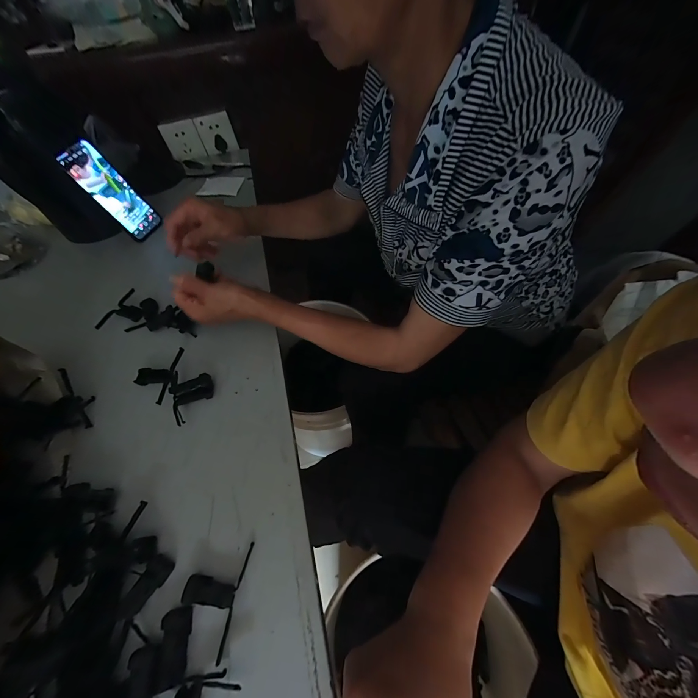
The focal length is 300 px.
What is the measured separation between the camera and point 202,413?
37.5 centimetres

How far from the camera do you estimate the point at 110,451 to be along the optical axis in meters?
0.353

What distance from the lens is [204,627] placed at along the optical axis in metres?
0.259

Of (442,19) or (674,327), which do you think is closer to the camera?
(674,327)

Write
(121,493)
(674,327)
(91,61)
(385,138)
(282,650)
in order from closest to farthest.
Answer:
(674,327) → (282,650) → (121,493) → (385,138) → (91,61)

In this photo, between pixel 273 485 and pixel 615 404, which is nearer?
pixel 615 404

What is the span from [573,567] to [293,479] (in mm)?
315

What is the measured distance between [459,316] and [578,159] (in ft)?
0.539

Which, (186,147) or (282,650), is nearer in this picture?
(282,650)

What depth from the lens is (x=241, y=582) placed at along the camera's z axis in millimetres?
275

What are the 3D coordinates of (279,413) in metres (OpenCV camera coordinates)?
(-0.085, 0.080, 0.368)

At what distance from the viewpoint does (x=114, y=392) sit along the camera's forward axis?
397 millimetres

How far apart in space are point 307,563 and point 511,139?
16.28 inches

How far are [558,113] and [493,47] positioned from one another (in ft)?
0.272

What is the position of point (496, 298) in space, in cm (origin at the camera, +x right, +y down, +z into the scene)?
(16.5, -5.6, 33.4)

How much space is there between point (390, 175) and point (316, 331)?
0.795 feet

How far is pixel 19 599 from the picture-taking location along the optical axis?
266 millimetres

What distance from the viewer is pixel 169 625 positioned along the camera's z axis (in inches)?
10.02

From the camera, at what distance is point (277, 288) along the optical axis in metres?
1.036

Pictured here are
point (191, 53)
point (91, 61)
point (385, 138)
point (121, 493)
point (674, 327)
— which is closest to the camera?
point (674, 327)

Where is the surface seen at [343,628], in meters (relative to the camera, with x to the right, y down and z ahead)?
(-0.011, 0.511, 0.549)

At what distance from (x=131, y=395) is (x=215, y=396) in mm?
111

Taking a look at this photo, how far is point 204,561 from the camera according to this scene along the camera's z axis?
11.28 inches
